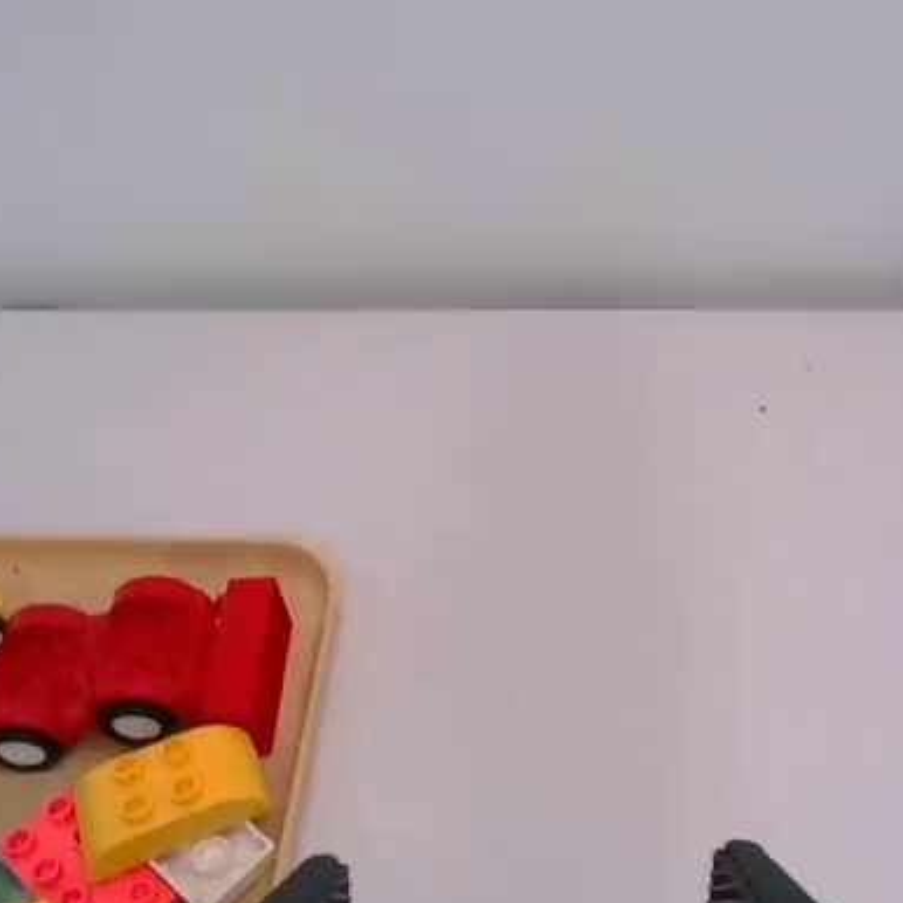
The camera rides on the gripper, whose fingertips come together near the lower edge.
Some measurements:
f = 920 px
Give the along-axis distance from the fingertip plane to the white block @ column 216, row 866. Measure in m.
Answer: about 0.16 metres
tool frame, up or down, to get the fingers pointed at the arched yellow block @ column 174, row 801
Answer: down
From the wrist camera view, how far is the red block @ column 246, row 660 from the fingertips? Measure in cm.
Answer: about 27 centimetres
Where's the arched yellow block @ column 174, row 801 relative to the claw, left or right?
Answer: left
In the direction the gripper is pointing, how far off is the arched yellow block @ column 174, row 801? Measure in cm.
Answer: about 17 centimetres
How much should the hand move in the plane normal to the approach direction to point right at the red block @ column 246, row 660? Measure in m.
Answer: left 0.11 metres, down 0.11 metres
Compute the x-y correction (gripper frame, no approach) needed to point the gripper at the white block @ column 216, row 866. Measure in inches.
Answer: left 4 inches, down 6 inches
